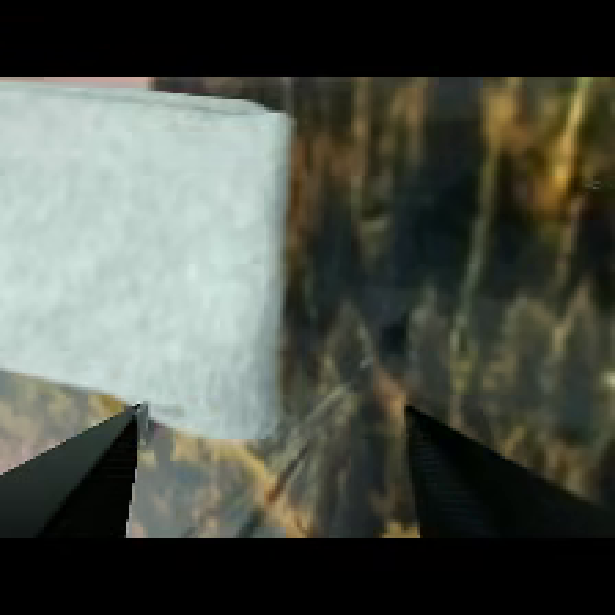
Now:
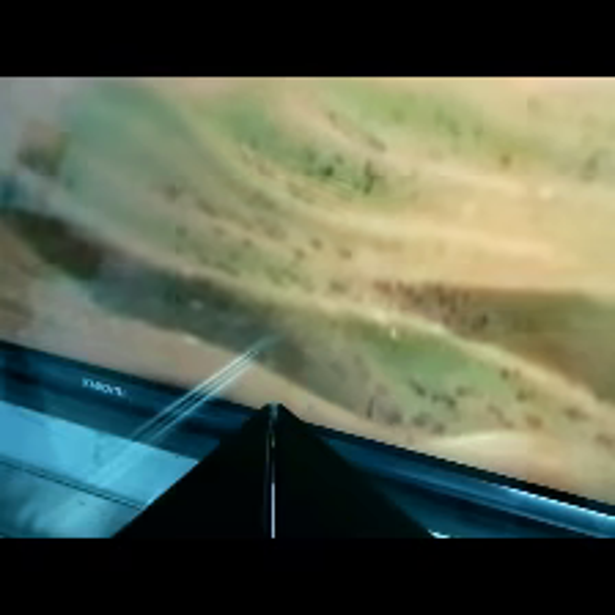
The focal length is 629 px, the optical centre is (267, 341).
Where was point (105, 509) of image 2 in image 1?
out of view
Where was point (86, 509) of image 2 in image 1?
out of view
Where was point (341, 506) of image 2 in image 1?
on the gripper
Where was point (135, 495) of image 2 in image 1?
out of view
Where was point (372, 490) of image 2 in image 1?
on the gripper
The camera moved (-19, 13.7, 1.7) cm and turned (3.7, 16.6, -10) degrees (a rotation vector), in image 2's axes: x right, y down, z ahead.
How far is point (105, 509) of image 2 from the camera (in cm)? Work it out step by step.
In image 1: out of view, so can't triangulate
Depth ≈ 41.8 cm
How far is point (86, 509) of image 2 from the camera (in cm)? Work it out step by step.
In image 1: out of view, so can't triangulate
Depth ≈ 42.5 cm
